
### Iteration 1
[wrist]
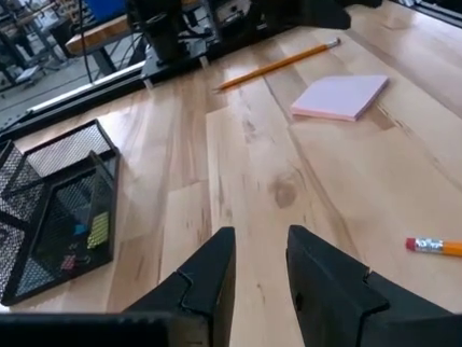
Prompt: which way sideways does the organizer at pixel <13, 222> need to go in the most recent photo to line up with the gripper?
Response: right


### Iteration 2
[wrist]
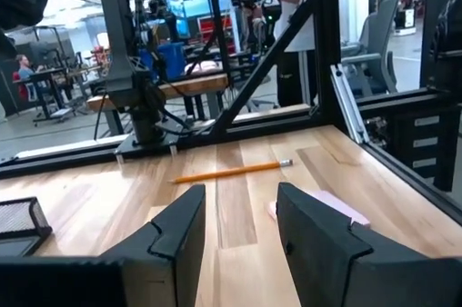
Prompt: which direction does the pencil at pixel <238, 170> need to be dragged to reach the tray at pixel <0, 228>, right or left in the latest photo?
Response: left

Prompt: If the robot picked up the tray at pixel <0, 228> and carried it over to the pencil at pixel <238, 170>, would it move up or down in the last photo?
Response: up

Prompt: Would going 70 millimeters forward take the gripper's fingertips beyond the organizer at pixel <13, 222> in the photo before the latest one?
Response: no

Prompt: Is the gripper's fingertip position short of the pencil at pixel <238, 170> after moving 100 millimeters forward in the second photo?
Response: yes

